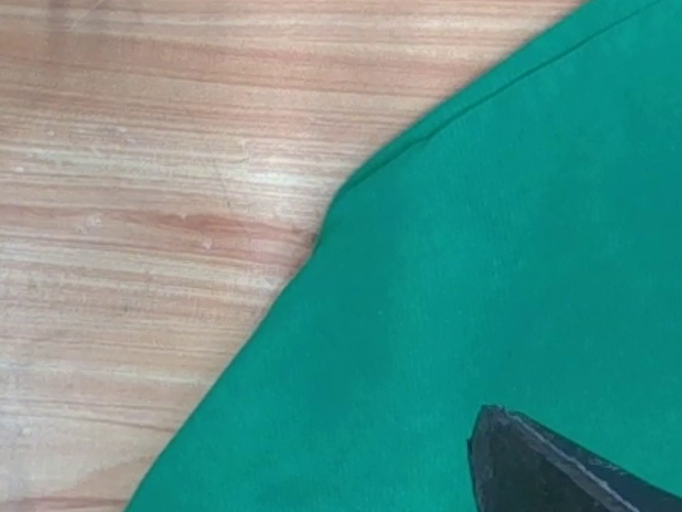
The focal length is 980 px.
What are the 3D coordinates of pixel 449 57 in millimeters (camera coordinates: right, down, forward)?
(33, -62, 322)

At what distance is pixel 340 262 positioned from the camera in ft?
0.994

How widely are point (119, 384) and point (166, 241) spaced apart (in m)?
0.048

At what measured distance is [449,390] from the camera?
0.301 m

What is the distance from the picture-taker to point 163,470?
0.293 meters

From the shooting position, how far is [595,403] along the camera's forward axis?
0.303 meters

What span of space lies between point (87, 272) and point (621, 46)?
0.180 meters

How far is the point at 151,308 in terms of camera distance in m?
0.309

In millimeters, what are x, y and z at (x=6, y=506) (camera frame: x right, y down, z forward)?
(-108, 81, 301)

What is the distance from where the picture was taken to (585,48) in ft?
1.054

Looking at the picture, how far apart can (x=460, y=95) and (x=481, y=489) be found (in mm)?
190

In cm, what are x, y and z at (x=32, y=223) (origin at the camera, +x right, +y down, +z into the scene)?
(-9.9, -1.1, 30.4)

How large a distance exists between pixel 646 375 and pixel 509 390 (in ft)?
0.133

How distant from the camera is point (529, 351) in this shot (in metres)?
0.305

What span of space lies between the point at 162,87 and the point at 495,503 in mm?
207

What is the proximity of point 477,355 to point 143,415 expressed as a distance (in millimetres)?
105

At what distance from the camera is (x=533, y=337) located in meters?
0.306

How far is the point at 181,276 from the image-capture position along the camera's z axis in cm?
31.0
